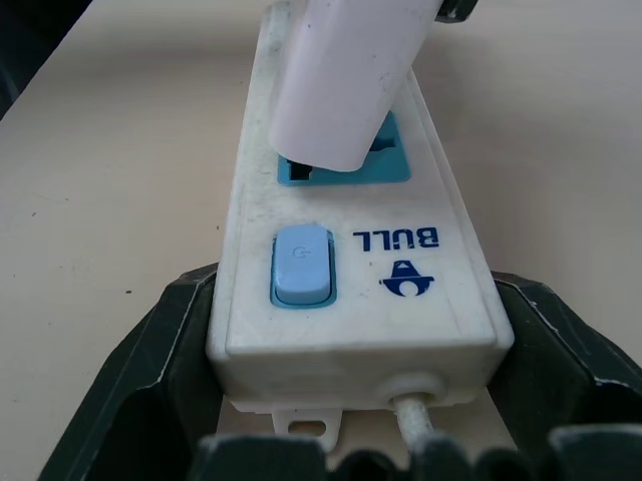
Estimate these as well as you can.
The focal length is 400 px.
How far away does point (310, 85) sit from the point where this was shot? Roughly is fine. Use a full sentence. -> Relative to the camera, point (310, 85) sits at a depth of 75 mm.
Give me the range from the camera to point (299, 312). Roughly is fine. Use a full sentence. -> The range from the camera to point (299, 312) is 72 mm.
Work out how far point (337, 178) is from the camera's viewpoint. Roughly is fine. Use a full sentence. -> Point (337, 178) lies at roughly 95 mm from the camera.
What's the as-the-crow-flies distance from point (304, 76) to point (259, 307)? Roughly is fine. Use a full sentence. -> A straight line from point (304, 76) to point (259, 307) would be 44 mm long.
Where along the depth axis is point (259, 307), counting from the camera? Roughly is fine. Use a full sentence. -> The distance from the camera to point (259, 307) is 73 mm.
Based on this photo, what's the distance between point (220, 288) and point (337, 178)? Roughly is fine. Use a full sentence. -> As the crow flies, point (220, 288) to point (337, 178) is 38 mm.
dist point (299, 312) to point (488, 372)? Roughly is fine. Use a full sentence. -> In the real scene, point (299, 312) and point (488, 372) are separated by 38 mm, point to point.
